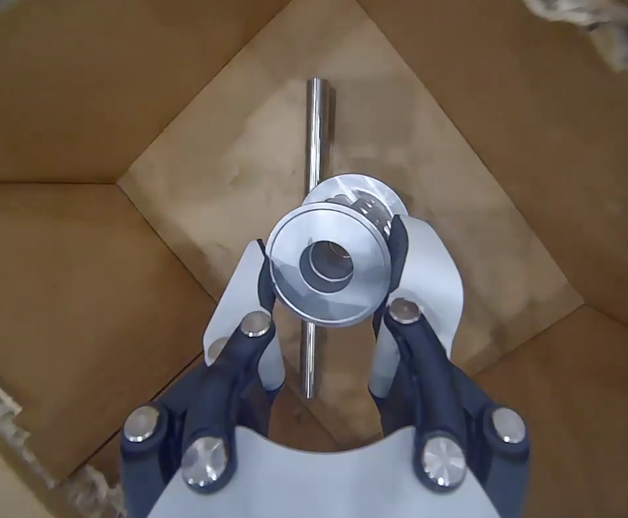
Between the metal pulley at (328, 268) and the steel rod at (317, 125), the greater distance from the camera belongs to the steel rod.
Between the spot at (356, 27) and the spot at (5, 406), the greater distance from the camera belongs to the spot at (356, 27).
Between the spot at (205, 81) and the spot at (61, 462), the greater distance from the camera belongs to the spot at (205, 81).
